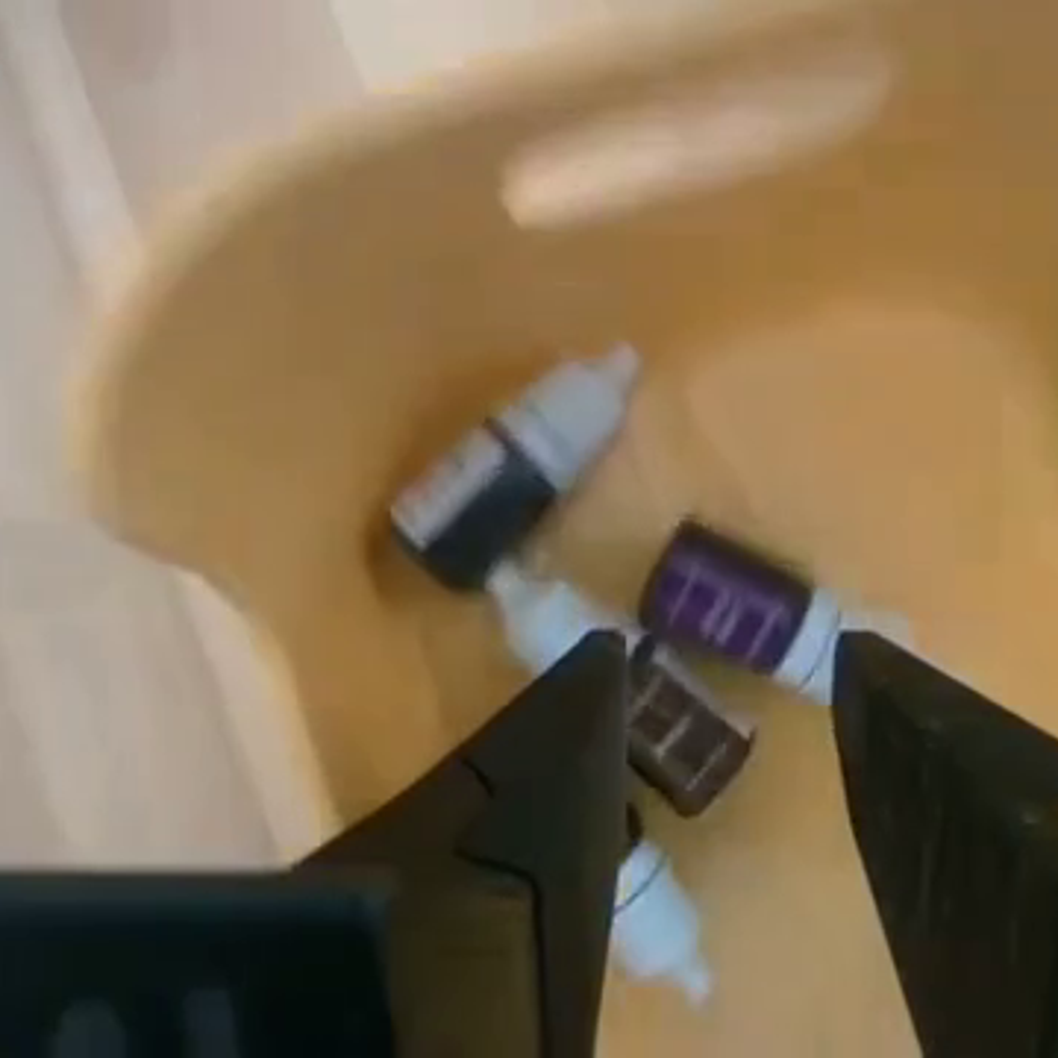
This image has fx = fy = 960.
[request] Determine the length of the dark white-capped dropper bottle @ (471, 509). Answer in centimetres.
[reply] 4.8 cm.
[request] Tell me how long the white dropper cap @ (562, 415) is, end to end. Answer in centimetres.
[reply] 2.4 cm.
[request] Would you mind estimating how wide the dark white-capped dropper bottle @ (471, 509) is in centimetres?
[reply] 1.6 cm.
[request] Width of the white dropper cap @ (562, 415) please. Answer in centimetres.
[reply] 1.4 cm.
